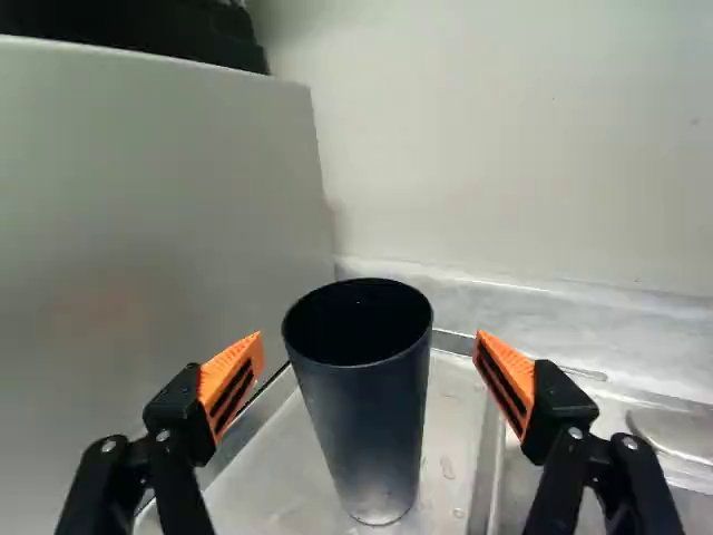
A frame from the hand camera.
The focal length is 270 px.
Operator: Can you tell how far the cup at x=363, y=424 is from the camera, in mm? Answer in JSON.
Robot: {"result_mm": 139}
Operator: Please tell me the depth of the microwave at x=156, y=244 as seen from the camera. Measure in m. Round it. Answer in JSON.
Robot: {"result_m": 0.18}
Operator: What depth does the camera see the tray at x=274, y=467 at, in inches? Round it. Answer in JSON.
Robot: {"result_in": 10}
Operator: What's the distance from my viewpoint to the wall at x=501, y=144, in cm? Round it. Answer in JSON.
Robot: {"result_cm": 29}
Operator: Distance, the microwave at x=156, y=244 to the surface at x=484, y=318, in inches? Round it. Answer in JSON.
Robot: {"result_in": 14}
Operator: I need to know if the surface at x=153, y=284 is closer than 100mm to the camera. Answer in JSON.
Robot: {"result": false}
